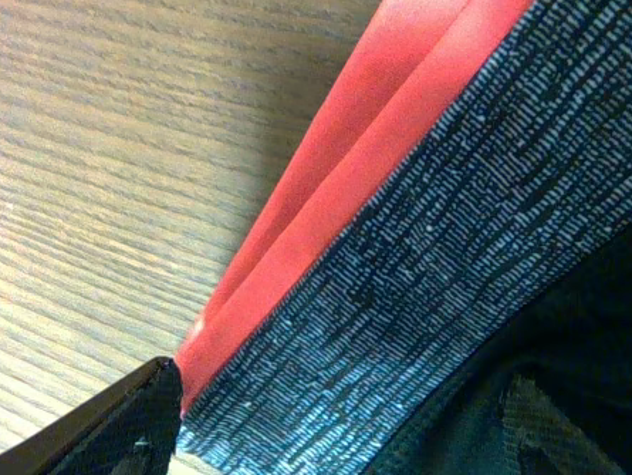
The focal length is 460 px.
### Which direction along the image's vertical axis must the gripper shift to point at the fabric at pixel (625, 84)?
A) down B) up
B)

### From the tips of the fingers, how far forward along the approach axis is the fabric at pixel (625, 84)?
0.8 centimetres

### How far is the fabric at pixel (625, 84) displaced sideways from the gripper fingers?
A) 4.9 centimetres right B) 4.9 centimetres left
A)

